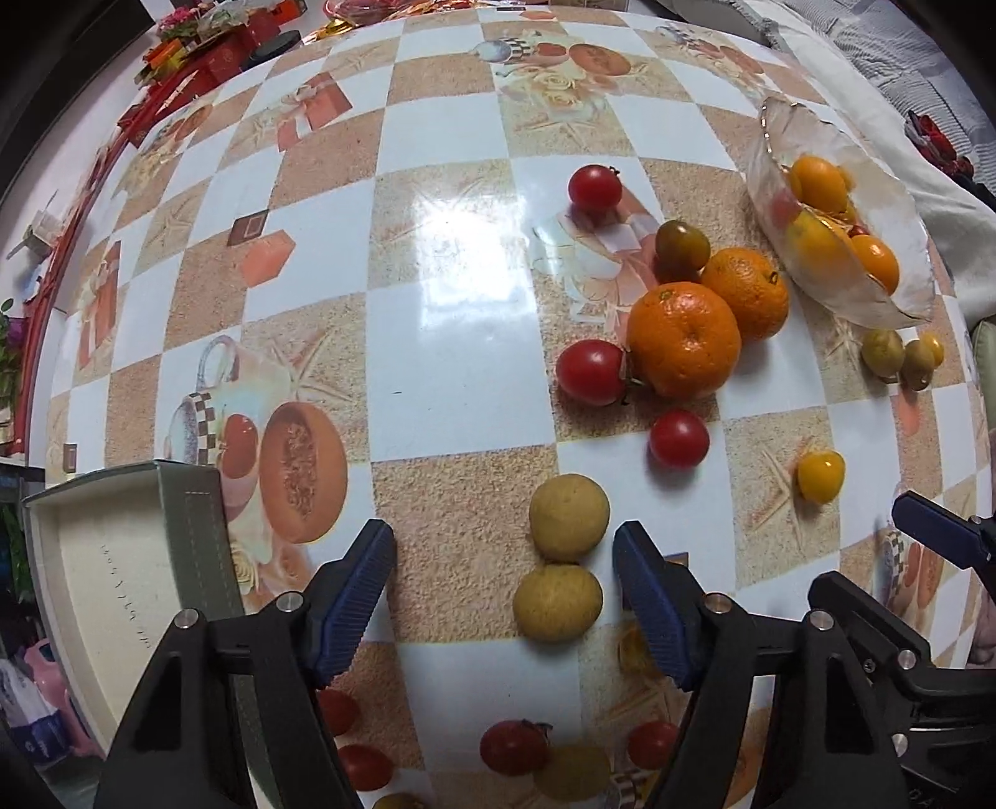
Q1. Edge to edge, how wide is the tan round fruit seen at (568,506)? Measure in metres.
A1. approx. 0.023 metres

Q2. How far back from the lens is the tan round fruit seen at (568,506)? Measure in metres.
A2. approx. 0.104 metres

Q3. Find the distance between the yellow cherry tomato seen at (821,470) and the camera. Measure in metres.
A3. approx. 0.105 metres

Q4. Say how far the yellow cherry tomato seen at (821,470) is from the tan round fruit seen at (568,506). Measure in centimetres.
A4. approx. 10.0 centimetres

